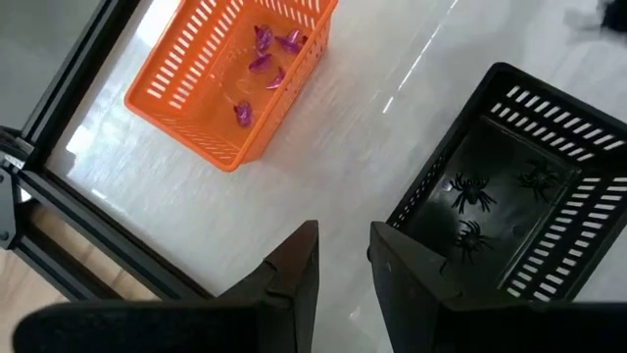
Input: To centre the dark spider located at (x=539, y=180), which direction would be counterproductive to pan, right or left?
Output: left
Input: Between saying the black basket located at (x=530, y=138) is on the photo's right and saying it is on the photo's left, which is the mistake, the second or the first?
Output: the second
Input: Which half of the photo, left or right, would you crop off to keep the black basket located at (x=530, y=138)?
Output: left
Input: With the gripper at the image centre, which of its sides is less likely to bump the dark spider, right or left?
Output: left
